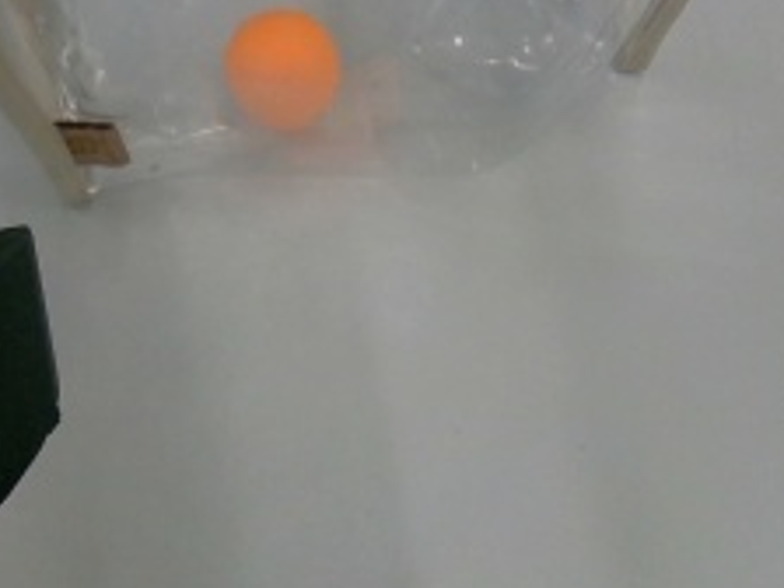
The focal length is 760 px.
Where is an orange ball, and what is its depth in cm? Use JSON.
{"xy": [285, 68], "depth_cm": 29.7}
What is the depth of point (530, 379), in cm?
28.0
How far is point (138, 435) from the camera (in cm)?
26.8
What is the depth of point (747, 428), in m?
0.282
